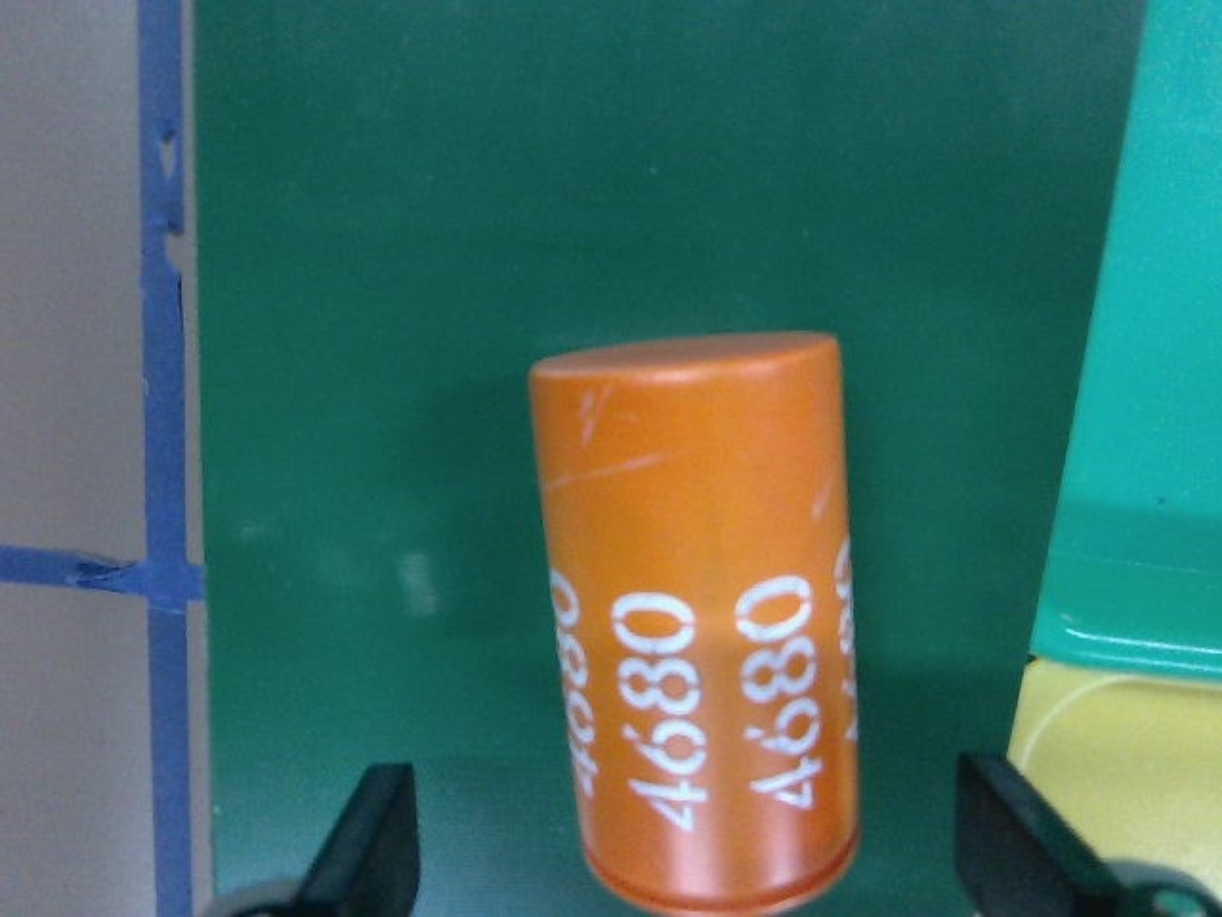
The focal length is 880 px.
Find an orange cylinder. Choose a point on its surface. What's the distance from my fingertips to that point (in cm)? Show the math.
Where the fingertips would meet: pixel (682, 784), depth ≈ 16.0 cm
Orange cylinder: pixel (690, 453), depth ≈ 11.8 cm
Forward = object depth - fingertip depth = 11.8 - 16.0 = -4.2 cm
Right of the fingertips ≈ -0.2 cm
Down from the fingertips ≈ -6.0 cm
Straight-line distance = sqrt(forward^2 + right^2 + down^2) = sqrt((-4.2)^2 + (-0.2)^2 + (-6.0)^2) = 7.3 cm
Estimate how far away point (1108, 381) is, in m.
0.216
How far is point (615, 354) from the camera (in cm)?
13.5
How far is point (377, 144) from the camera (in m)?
0.141
